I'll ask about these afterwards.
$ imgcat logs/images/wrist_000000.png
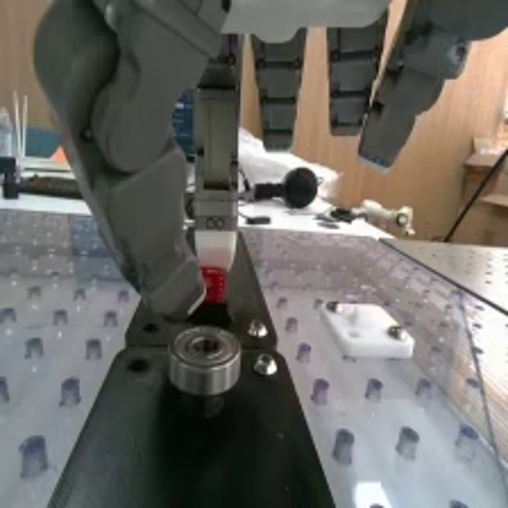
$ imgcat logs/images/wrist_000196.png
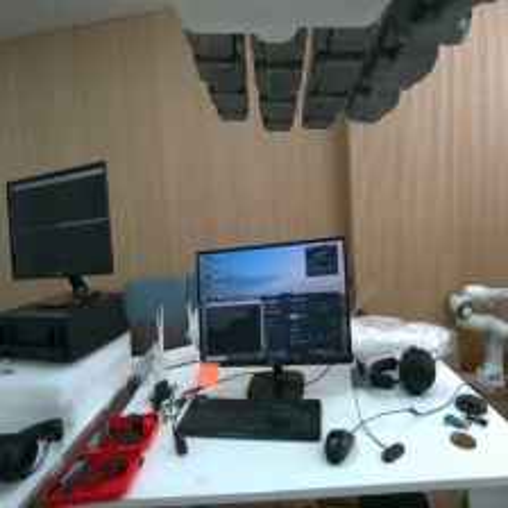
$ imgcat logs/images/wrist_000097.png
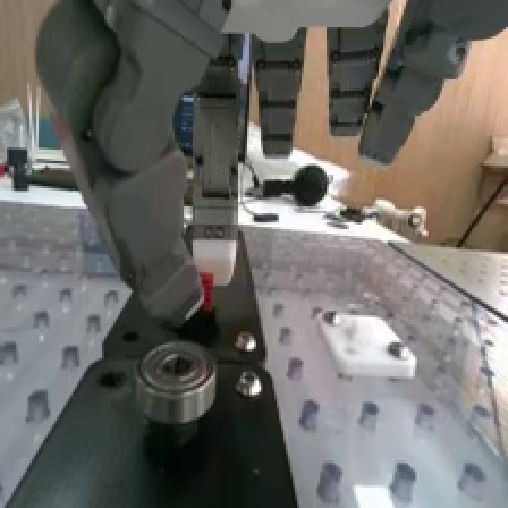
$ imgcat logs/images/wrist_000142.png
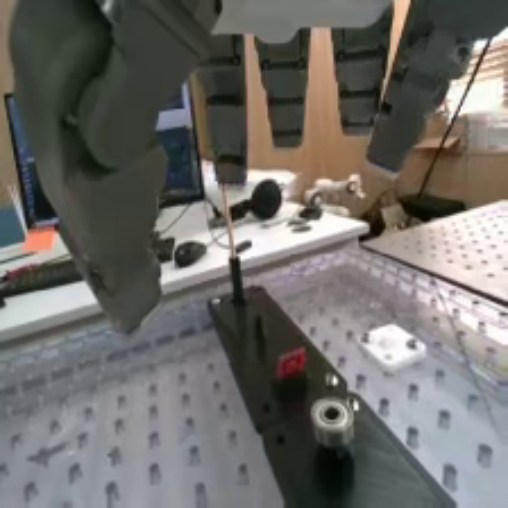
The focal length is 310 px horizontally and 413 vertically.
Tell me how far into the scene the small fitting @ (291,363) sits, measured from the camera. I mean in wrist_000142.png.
Its depth is about 219 mm.

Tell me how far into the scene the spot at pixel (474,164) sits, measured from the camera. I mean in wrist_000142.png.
2474 mm or so.

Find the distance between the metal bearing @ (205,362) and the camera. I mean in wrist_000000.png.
About 94 mm from the camera.

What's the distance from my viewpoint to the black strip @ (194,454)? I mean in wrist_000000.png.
Looks like 87 mm.

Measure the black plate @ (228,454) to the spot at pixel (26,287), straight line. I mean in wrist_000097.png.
About 157 mm apart.

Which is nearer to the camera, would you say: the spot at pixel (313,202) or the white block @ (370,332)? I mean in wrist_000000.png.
The white block @ (370,332) is in front.

